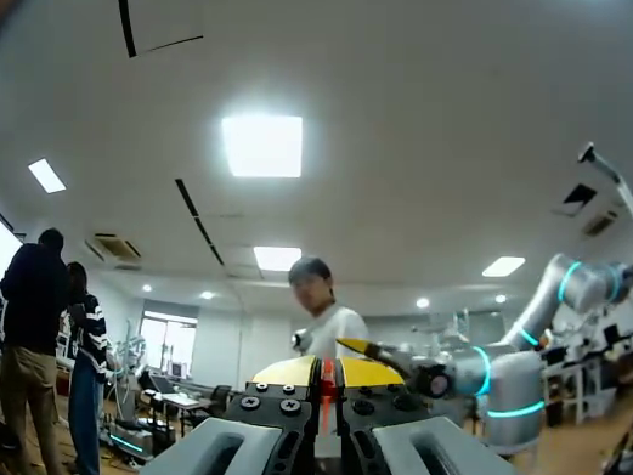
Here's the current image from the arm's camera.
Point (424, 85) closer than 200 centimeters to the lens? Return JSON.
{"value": true}
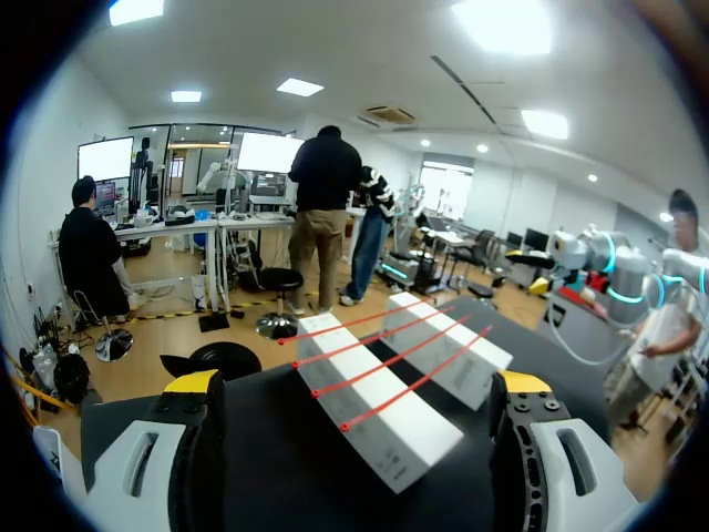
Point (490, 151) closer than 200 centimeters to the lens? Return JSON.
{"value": false}
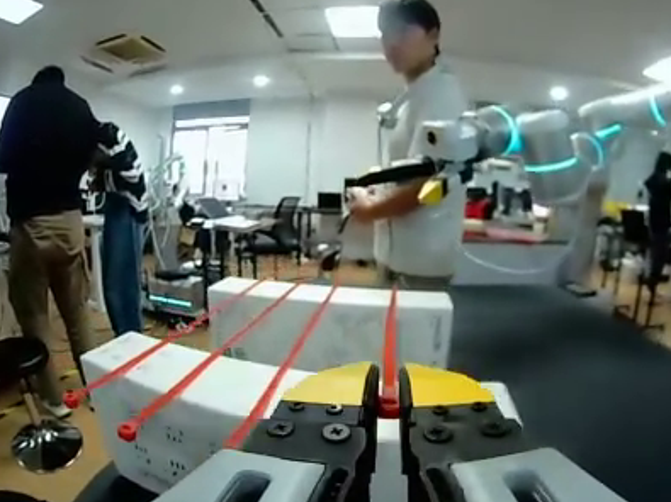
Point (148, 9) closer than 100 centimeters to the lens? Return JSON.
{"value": false}
